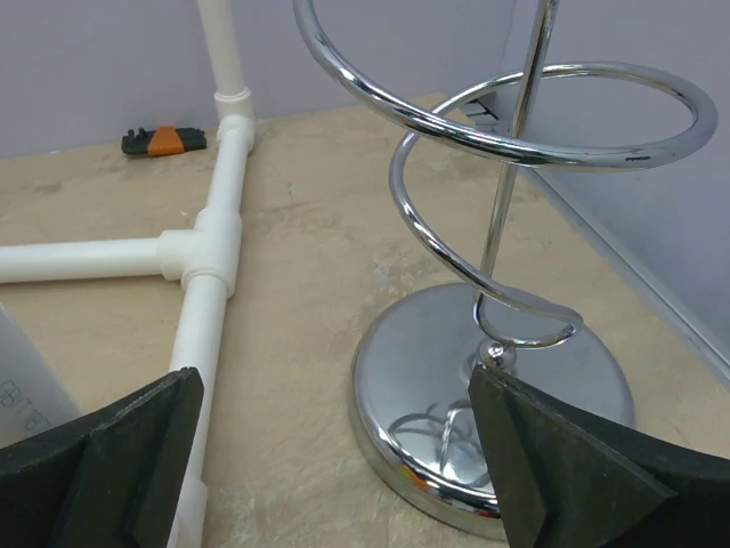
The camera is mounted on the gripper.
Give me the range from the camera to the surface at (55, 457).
3.0 in
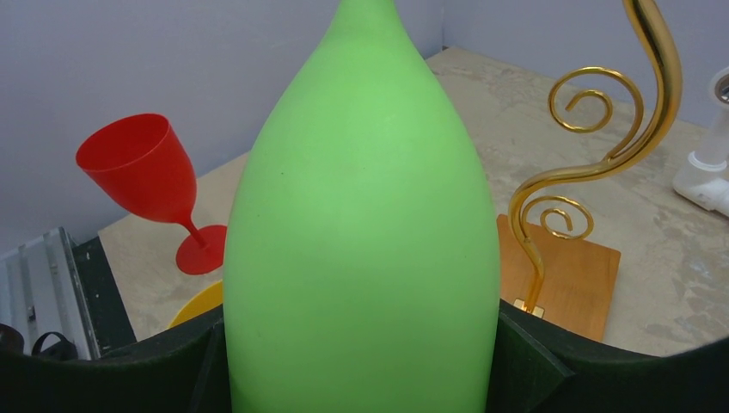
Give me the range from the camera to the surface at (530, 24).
24.0 in
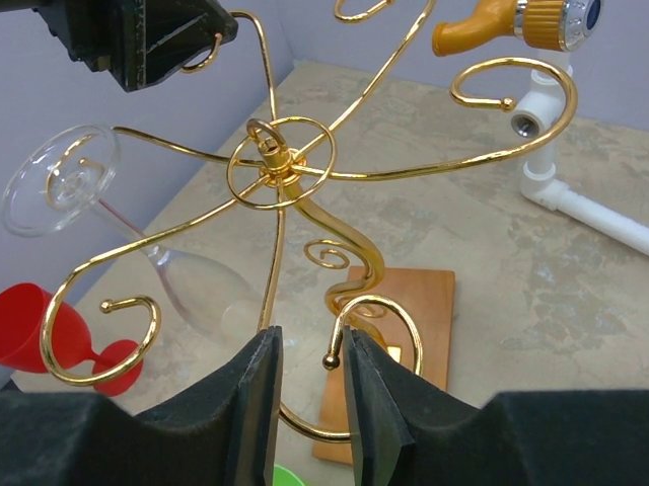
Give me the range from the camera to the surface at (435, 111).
25.7 in
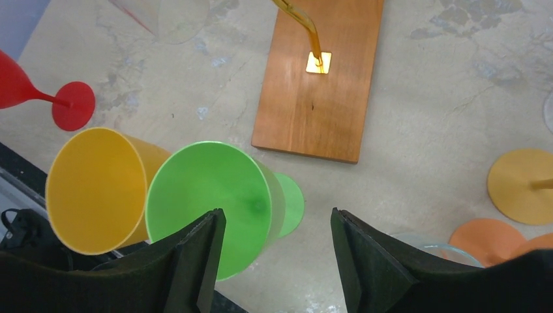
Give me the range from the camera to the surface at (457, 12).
12.3 in
